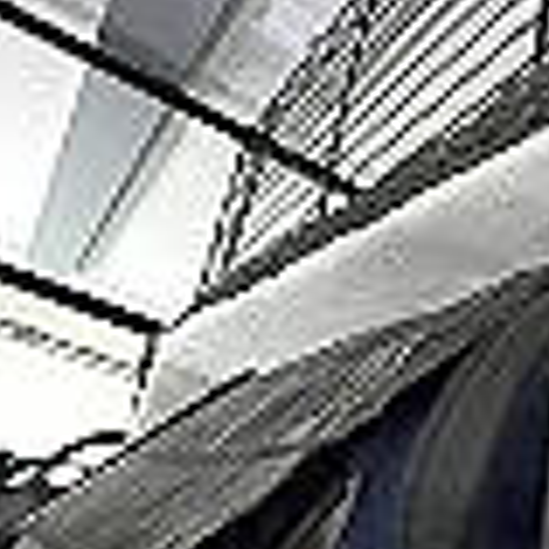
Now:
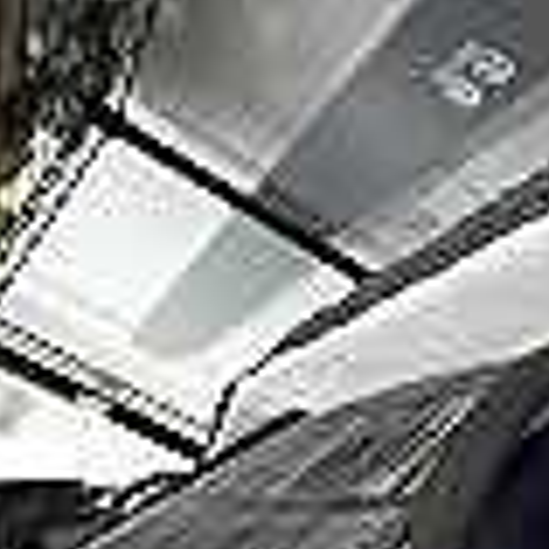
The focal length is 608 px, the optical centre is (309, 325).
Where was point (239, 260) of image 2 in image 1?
[106, 125]
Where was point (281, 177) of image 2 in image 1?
[117, 15]
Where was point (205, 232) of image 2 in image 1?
[65, 98]
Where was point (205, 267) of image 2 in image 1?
[76, 142]
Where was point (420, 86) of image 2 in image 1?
out of view
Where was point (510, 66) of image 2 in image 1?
out of view
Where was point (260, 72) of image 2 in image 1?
out of view
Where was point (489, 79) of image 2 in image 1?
out of view
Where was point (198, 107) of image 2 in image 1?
out of view
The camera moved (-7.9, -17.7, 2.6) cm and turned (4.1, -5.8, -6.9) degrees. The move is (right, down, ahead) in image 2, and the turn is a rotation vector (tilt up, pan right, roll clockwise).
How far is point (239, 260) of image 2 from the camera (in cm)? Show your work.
Match in image 1: (106, 125)
Lens distortion: small
Without the rotation = (106, 125) rotated by (-4.1, 5.8, 6.9) degrees = (197, 158)
Shift in y = 158 − 260 = -102 px
Pixels from centre = 158 − 325 = -167 px
Depth = (focal length × move down − pixels from centre × move ahead) / shift = (608 × (-17.7) − (-167) × 2.6) / (-102) = (-10761.6 − (-434.2)) / (-102) = -10327.4 / (-102) = 101.2 cm
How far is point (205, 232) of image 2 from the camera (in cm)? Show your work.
Match in image 1: (65, 98)
Lens distortion: small
Without the rotation = (65, 98) rotated by (-4.1, 5.8, 6.9) degrees = (163, 130)
Shift in y = 130 − 232 = -102 px
Pixels from centre = 130 − 325 = -195 px
Depth = (focal length × move down − pixels from centre × move ahead) / shift = (608 × (-17.7) − (-195) × 2.6) / (-102) = (-10761.6 − (-507)) / (-102) = -10254.6 / (-102) = 100.5 cm
